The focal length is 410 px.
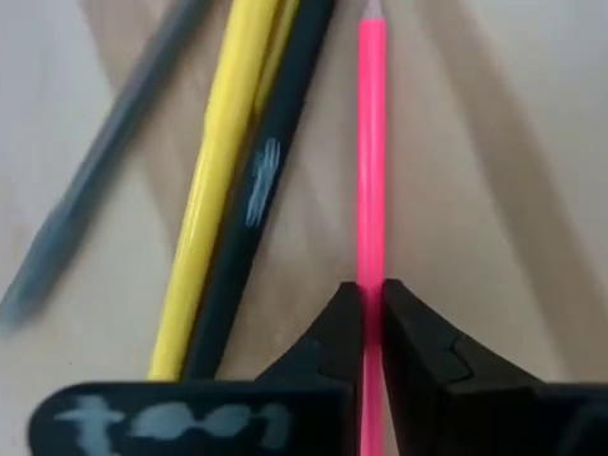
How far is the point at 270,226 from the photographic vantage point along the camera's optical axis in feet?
0.366

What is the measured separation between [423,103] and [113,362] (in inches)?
4.51

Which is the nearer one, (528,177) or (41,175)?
(528,177)

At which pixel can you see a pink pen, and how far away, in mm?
(371,151), 101 mm

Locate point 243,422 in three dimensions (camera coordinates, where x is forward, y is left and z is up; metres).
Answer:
(0.036, 0.005, -0.017)

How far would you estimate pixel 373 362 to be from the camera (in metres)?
0.098

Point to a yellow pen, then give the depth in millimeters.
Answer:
[221,190], 108 millimeters

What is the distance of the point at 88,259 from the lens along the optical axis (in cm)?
12.5

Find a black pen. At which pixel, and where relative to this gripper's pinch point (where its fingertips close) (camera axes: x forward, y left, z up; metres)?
[262,202], offset (-0.001, 0.030, 0.027)

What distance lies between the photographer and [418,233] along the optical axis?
0.336ft

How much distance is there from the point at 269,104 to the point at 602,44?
0.081m

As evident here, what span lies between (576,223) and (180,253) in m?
0.100

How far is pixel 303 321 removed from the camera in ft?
0.364

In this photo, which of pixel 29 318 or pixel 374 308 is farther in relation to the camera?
pixel 29 318

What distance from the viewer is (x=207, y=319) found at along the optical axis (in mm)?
112

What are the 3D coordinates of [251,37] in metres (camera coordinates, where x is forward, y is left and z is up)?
(0.103, 0.013, 0.047)

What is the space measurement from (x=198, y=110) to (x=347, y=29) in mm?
45

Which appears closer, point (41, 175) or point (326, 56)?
point (326, 56)

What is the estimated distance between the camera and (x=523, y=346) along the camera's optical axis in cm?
9.8

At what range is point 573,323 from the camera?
0.311 feet
